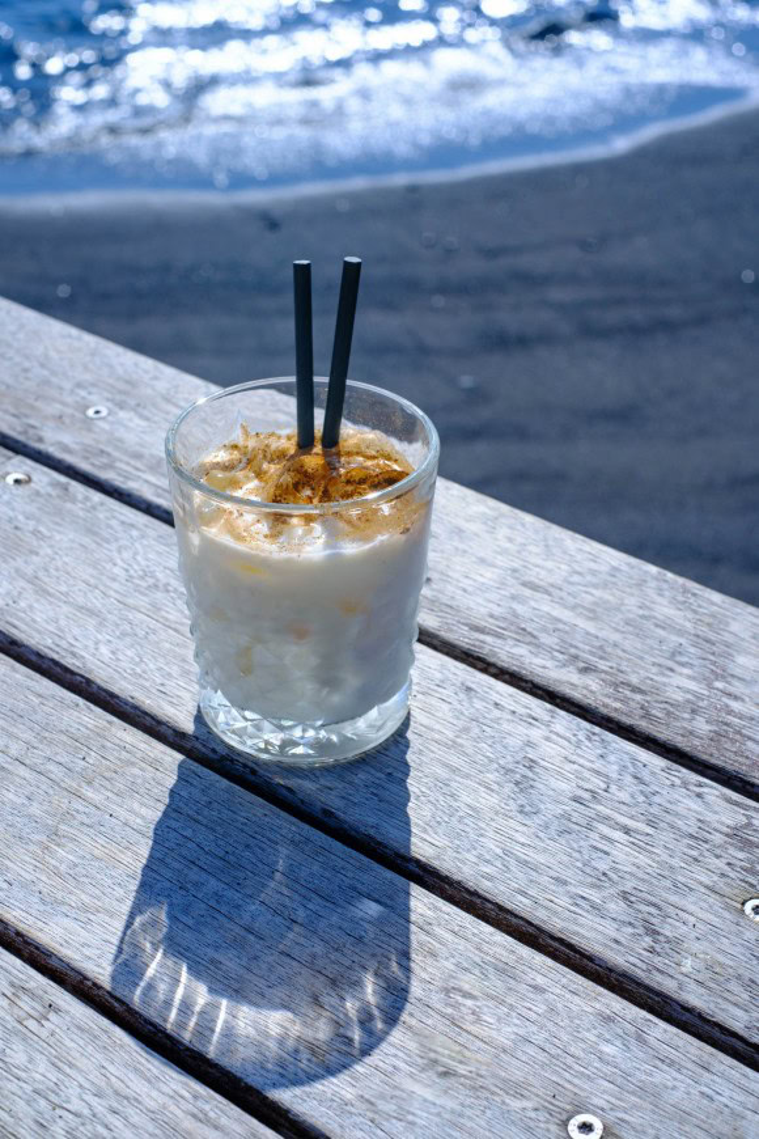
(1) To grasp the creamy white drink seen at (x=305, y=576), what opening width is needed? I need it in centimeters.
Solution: around 7cm
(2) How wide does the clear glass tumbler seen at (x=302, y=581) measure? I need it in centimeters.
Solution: around 7cm
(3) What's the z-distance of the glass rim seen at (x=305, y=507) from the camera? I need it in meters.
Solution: around 0.52m
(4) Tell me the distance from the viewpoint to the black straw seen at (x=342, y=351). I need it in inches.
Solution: around 21in
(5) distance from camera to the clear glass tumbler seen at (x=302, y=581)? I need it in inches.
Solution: around 21in
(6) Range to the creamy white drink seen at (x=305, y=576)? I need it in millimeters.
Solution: around 538mm
